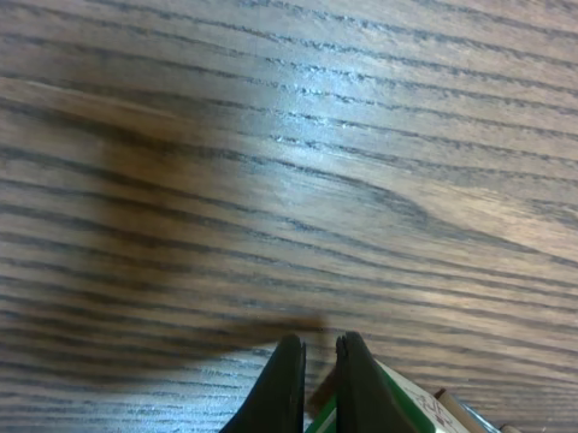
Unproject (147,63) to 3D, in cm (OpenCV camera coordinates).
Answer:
(-3.1, -3.4, 8.8)

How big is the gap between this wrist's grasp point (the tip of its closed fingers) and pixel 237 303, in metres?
0.023

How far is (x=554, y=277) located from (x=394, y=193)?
6.5cm

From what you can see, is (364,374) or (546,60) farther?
(546,60)

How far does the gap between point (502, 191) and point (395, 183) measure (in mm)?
35

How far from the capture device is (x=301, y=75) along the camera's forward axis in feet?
0.312

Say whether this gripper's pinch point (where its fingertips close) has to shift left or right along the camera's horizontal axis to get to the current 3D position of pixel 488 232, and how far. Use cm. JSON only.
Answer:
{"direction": "right", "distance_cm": 5.4}

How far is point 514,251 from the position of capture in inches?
4.56

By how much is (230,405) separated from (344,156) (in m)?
0.073

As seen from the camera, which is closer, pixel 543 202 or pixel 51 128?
pixel 51 128

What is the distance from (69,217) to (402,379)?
9.8cm

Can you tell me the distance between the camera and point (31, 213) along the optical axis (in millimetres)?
89

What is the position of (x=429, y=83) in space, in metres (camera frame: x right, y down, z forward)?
(0.037, -0.035, 0.102)

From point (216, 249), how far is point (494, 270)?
8.3 centimetres

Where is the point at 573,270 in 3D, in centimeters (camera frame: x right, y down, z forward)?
(9.4, 1.8, 12.2)

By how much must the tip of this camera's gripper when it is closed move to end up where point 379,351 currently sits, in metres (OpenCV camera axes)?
(0.021, 0.005, 0.017)

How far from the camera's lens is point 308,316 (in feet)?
0.346

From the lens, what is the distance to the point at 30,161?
87 mm

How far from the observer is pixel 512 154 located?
0.361 ft

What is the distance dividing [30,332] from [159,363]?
0.096 feet

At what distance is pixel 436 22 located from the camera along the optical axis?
9.9 centimetres

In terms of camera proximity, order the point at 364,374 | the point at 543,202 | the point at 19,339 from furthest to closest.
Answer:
the point at 543,202 > the point at 19,339 > the point at 364,374

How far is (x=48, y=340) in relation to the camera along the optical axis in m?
0.094

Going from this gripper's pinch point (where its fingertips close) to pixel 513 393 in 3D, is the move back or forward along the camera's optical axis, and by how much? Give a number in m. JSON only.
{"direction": "forward", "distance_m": 0.030}

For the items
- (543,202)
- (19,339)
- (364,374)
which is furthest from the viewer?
(543,202)

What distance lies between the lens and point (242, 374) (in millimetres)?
104
